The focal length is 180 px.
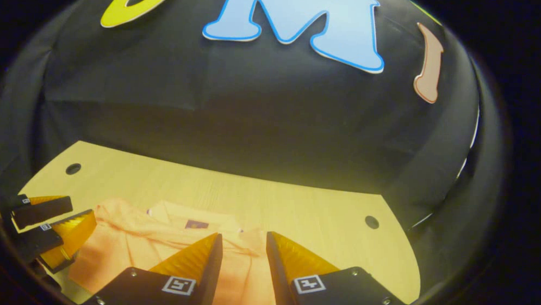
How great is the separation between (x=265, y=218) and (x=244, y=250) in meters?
0.099

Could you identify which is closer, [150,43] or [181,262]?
[181,262]

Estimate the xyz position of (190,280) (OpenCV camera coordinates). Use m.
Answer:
(-0.036, 0.071, 0.056)

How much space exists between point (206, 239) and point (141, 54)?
40.7cm

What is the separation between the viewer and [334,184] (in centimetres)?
47.5

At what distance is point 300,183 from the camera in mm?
465

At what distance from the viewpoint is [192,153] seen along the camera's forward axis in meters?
0.387

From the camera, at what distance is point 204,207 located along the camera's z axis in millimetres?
313

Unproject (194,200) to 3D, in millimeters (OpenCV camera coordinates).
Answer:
(-154, 113, 322)

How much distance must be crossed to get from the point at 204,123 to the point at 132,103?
18.7 cm

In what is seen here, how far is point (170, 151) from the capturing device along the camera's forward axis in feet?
1.236

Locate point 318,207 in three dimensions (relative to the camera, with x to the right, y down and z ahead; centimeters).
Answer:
(12.4, 15.2, 40.3)

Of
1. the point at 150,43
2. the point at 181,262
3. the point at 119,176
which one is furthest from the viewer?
the point at 119,176

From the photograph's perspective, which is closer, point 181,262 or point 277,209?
point 181,262

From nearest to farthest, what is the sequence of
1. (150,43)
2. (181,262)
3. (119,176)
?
(181,262)
(150,43)
(119,176)

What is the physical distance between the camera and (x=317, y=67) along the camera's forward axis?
28.9 centimetres

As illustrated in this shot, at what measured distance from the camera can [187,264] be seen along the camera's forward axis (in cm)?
7.6

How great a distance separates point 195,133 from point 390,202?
67.6cm

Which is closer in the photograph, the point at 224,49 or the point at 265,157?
the point at 224,49

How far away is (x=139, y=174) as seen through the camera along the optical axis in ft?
1.056

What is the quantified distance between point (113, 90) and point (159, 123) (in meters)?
0.166

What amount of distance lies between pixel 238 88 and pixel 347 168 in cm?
35.0

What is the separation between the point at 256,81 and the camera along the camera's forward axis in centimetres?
30.2
